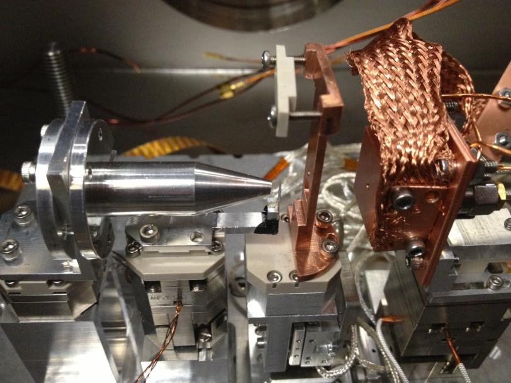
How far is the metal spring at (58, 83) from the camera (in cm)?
18.3
